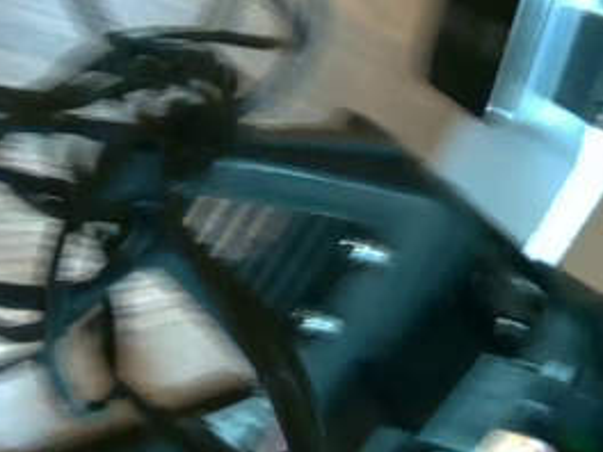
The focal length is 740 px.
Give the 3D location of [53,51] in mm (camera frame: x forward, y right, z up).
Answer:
(348, -115, 81)

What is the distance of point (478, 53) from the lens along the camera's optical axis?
0.598 feet

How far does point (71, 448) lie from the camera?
529 millimetres

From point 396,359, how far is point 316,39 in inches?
14.21

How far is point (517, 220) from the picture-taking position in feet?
0.618

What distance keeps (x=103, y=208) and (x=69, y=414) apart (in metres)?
0.396

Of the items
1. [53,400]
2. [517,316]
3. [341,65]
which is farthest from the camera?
[341,65]

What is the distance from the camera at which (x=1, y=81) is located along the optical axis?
335 millimetres

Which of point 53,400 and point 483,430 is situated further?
point 53,400

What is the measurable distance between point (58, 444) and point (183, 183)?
16.59 inches

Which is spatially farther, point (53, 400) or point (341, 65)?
point (341, 65)

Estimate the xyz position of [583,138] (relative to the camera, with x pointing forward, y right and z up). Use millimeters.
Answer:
(175, 68, 21)

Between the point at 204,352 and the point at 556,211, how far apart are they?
467 mm

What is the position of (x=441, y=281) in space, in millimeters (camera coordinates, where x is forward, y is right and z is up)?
(178, 34, -14)

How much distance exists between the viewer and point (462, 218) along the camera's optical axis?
0.173 metres

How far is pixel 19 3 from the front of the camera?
323 millimetres

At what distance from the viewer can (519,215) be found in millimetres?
188

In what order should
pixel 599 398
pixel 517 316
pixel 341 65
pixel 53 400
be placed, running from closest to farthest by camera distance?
pixel 517 316 < pixel 599 398 < pixel 53 400 < pixel 341 65

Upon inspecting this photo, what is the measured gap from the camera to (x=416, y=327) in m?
0.182

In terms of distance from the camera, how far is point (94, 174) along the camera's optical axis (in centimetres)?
15.5

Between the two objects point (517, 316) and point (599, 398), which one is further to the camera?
point (599, 398)

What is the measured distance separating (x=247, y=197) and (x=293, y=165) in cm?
1.2

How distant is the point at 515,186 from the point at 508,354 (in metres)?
0.045
